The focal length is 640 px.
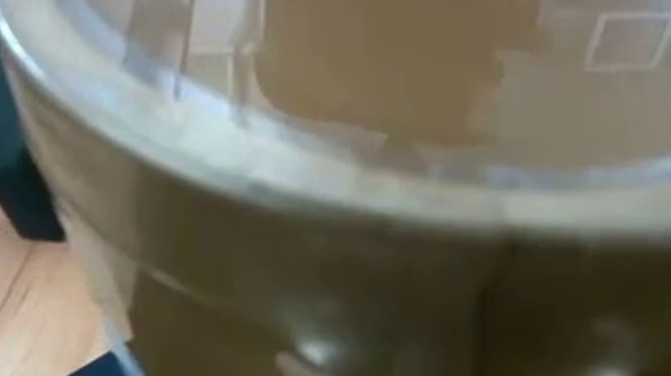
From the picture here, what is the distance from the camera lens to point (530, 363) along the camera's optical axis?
0.161ft

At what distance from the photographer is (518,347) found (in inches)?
1.89

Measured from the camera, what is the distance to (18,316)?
0.31 m

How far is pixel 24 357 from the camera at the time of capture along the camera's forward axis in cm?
28.9

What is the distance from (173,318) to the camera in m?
0.06

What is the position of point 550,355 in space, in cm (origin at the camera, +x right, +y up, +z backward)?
(1.7, -1.3, -4.9)

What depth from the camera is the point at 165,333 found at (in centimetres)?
5.7

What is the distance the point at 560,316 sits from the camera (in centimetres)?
4.6

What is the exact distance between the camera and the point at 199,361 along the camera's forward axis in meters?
0.06

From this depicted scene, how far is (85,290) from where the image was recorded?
33.0cm
